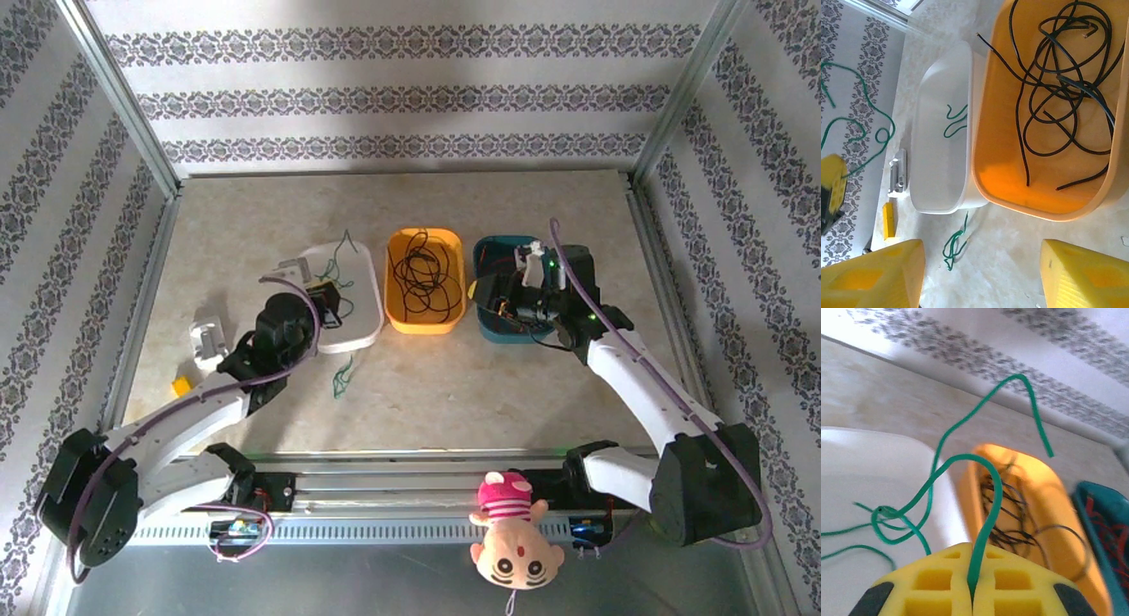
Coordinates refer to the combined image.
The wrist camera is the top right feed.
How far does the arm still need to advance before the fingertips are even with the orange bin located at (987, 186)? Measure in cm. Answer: 16.8
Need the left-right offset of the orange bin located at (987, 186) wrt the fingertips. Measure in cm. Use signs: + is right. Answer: 0.7
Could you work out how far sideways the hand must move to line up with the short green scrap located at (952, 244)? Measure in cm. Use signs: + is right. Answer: -4.5
